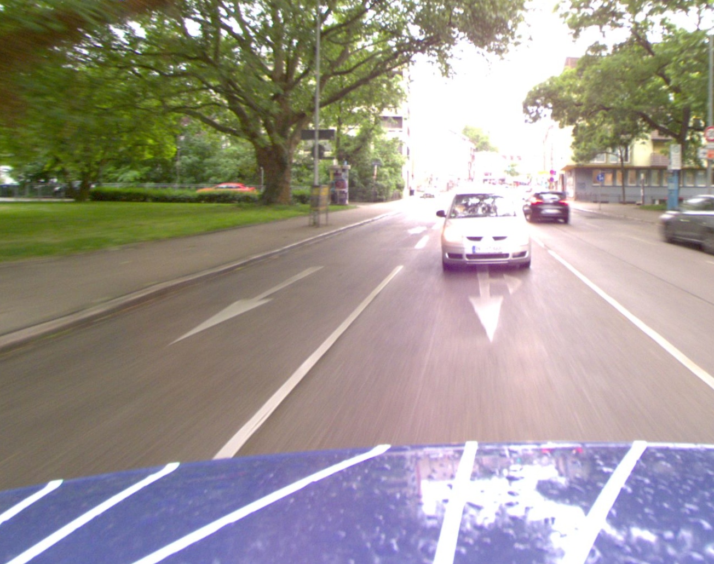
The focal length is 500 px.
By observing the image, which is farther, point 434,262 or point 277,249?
point 277,249

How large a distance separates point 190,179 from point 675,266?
142 feet

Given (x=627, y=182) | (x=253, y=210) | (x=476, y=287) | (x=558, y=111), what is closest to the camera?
(x=476, y=287)

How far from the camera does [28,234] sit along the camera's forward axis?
15.6 m

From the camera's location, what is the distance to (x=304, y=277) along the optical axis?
10.3m

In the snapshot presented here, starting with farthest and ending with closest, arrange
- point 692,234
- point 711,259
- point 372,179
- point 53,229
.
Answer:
1. point 372,179
2. point 53,229
3. point 692,234
4. point 711,259

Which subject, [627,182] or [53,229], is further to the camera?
[627,182]

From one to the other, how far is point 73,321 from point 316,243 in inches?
338

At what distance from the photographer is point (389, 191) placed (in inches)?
1741

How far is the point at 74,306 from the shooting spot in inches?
316

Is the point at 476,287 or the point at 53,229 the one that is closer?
the point at 476,287

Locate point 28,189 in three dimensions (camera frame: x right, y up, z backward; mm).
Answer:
(-26033, 8154, -47747)

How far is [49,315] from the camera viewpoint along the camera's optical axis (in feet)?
24.9

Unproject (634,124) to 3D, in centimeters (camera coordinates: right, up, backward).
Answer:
(2169, 1198, -3405)

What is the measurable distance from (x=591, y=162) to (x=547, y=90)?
21211 mm

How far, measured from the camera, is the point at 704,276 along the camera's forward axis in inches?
319

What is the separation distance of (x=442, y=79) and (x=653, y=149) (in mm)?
29403

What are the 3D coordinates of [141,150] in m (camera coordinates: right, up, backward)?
(-14.87, 9.73, -39.38)

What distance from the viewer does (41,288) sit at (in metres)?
9.07

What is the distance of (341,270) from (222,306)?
320 cm

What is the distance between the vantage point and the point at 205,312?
25.9 feet

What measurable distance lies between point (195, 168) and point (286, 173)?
2435 cm

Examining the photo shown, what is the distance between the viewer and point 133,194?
126 feet
